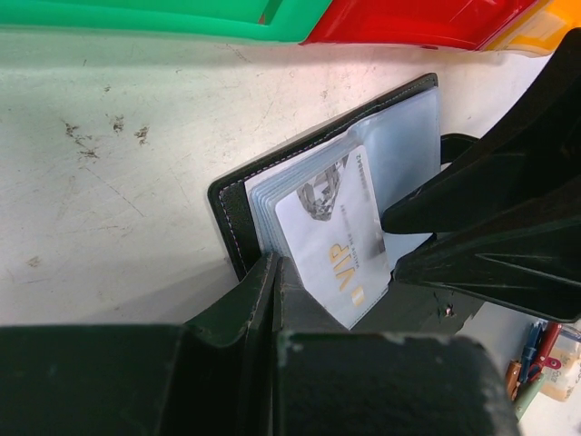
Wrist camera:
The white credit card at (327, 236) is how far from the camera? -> 0.159 m
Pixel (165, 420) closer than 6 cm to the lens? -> Yes
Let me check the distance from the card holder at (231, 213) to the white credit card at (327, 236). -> 0.047 m
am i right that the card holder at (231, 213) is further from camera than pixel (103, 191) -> Yes
